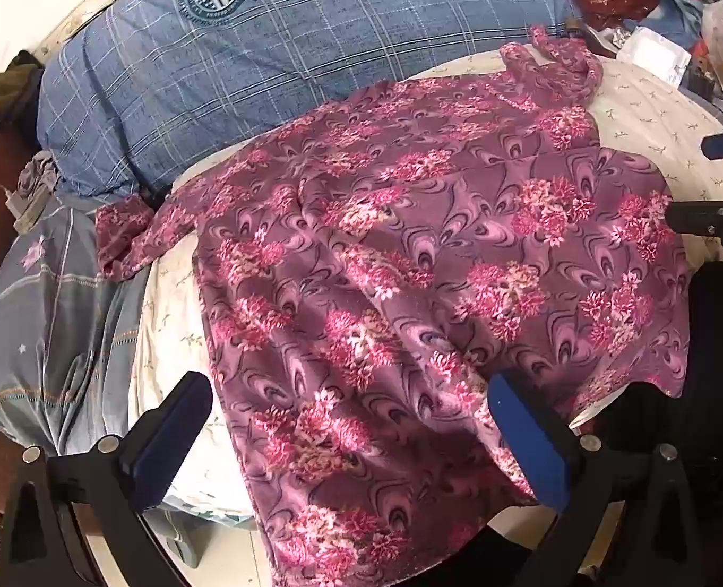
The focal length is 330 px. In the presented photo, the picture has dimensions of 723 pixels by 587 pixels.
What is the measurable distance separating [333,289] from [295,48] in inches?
18.17

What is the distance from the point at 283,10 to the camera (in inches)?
15.23

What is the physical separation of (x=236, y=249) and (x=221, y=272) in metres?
0.025

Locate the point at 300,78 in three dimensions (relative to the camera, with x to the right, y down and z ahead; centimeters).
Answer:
(-10.1, -36.1, 45.7)

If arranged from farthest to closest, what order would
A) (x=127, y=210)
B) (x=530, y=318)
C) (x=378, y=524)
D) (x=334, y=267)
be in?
(x=127, y=210) > (x=334, y=267) > (x=530, y=318) > (x=378, y=524)

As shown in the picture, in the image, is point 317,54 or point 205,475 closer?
point 205,475

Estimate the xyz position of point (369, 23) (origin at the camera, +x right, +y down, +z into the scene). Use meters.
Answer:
(0.018, -0.458, 0.415)

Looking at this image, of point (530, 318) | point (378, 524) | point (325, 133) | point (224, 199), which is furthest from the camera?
point (325, 133)

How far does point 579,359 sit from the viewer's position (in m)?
0.184

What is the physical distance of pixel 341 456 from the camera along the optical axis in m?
0.179

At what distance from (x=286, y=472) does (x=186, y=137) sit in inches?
22.04

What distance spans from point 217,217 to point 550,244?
307 mm

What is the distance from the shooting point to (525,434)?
0.261ft

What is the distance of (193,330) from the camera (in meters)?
0.253

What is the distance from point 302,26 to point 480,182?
453 mm

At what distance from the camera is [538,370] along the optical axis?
0.187 meters

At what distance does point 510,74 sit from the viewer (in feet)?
1.114

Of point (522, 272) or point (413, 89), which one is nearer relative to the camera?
point (522, 272)

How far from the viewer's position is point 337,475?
16.8 centimetres

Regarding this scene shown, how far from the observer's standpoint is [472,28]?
421 millimetres

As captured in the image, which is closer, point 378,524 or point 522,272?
point 378,524

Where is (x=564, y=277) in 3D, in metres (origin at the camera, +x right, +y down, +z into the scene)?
(0.142, -0.010, 0.197)

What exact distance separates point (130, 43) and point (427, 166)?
0.605 metres
